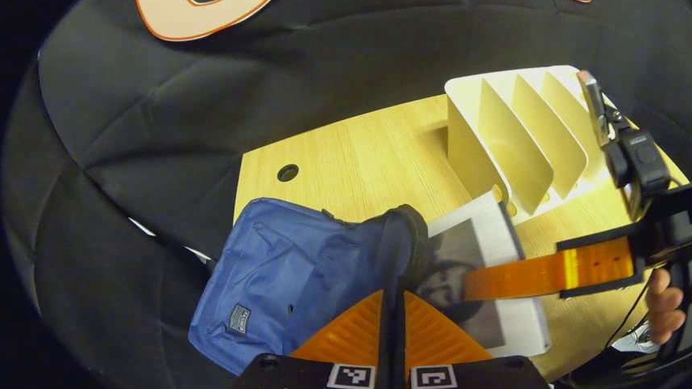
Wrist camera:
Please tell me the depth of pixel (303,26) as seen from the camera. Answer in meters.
0.387m.
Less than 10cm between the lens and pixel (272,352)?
No.
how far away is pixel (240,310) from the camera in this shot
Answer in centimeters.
30.7cm.
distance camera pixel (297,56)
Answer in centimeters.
45.5cm.
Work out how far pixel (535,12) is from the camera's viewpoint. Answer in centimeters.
34.2cm.
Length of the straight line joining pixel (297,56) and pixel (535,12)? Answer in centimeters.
58.6cm.
